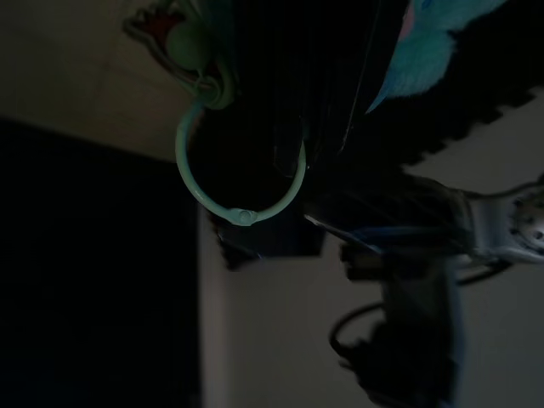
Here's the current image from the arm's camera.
Which is the far one, the spot at (40, 53) or the spot at (202, 42)?
=> the spot at (40, 53)
What depth does the camera see the spot at (356, 98) at? Give it in m. Round it.
=> roughly 0.07 m
How much distance separates the camera from the spot at (522, 208)? Give it in m. Round it.
=> roughly 0.23 m
How far is the spot at (364, 87) from me, looking through this camera? Give it in m. Round it.
=> roughly 0.07 m
How far off is the spot at (502, 219) from whoever took this picture? Give it in m. Round it.
=> roughly 0.23 m
Is distance camera to the spot at (382, 71) smaller than 0.05 m?
=> no
Find the real distance, not the image one, between the spot at (40, 53) and the spot at (522, 208). Give it in m. Round it.
=> roughly 1.03 m
how far is it the spot at (382, 71) to the spot at (202, 42)
Give it in m. Round it.
=> roughly 0.05 m
